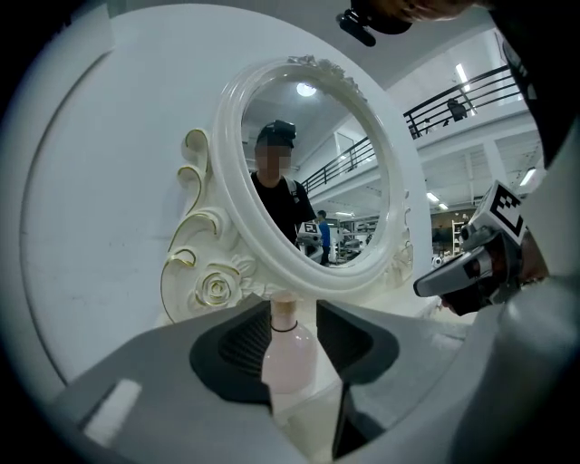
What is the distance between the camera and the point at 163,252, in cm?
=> Roughly 14.2 cm
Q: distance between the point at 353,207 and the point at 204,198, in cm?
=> Roughly 444.0 cm
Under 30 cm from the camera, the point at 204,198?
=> Yep
